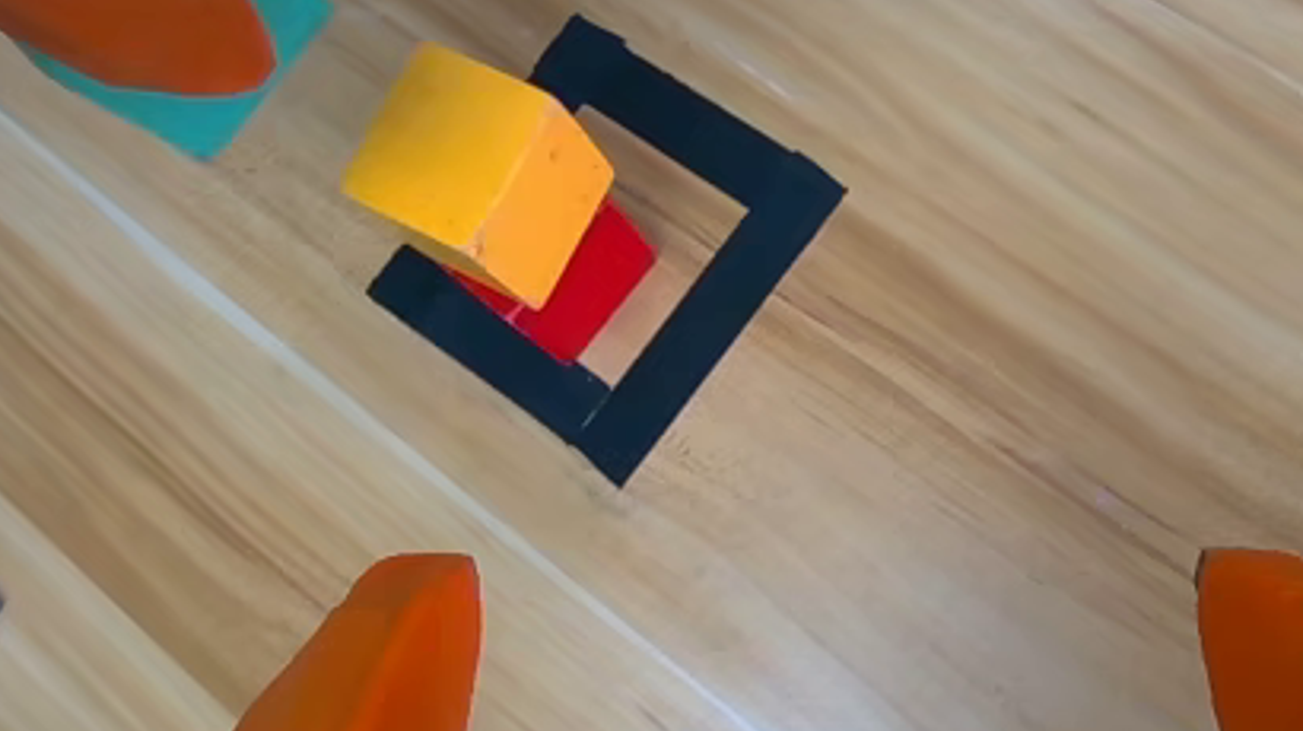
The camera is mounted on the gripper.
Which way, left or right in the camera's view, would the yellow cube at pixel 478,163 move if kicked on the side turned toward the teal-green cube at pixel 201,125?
Right

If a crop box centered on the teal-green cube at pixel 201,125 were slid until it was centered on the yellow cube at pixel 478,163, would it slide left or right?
Right

